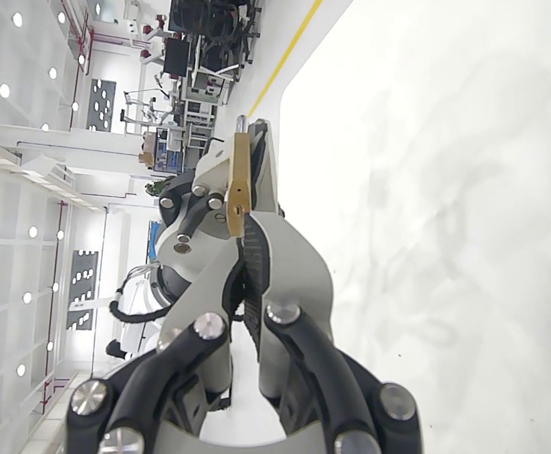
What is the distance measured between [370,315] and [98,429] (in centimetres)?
32.6

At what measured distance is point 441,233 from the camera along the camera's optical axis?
0.272 m

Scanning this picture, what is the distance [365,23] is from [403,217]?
24.6cm

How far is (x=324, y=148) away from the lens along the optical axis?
47.5 cm

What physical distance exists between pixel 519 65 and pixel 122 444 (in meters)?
0.288

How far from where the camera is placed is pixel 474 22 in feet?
0.829

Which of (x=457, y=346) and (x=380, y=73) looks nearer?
(x=457, y=346)

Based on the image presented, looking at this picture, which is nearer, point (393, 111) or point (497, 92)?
point (497, 92)

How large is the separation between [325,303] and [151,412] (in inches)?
2.07

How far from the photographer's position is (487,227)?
23.5 cm

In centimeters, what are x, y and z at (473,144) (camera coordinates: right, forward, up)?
(14.5, 25.0, 6.1)

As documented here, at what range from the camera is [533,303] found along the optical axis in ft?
0.662

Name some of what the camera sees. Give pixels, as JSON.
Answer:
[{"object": "keyhole", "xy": [235, 211]}]

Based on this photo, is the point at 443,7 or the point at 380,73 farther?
the point at 380,73

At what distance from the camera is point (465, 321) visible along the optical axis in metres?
0.245

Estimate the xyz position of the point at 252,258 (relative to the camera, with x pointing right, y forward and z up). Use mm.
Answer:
(-7, 105, -10)

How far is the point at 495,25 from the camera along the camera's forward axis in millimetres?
235

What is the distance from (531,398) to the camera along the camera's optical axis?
197 millimetres
